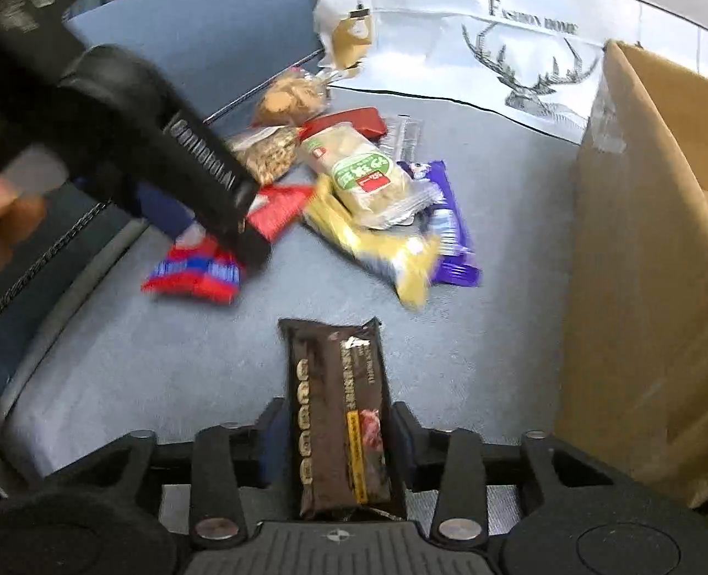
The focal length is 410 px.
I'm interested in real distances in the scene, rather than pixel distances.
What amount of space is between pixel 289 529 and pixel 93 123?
4.11 inches

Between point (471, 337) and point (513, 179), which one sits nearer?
point (471, 337)

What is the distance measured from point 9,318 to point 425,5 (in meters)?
0.577

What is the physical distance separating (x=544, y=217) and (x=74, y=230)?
0.336m

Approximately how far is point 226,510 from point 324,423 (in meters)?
0.072

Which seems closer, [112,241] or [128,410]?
[128,410]

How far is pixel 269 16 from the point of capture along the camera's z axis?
0.369 metres

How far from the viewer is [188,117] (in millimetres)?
102

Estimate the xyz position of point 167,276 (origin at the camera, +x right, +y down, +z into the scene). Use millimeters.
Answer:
(-97, -7, 199)

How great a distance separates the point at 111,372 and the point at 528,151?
0.373 metres

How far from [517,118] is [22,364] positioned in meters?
0.484

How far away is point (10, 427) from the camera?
0.576ft

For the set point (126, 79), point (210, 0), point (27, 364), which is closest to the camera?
point (126, 79)

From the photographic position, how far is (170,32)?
0.268 m

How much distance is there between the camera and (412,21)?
18.88 inches

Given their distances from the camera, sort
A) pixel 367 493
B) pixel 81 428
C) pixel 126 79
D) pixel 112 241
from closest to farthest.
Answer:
pixel 126 79 → pixel 367 493 → pixel 81 428 → pixel 112 241

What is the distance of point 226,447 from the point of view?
0.081 metres

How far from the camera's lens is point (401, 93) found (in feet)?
1.359

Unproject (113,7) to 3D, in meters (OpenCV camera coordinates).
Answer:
(-0.200, -0.245, 0.245)

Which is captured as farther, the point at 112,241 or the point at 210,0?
the point at 210,0

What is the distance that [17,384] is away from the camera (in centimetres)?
19.2

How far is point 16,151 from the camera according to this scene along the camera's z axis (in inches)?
3.42

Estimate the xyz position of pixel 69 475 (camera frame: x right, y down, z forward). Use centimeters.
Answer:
(-5.7, 3.7, 6.2)
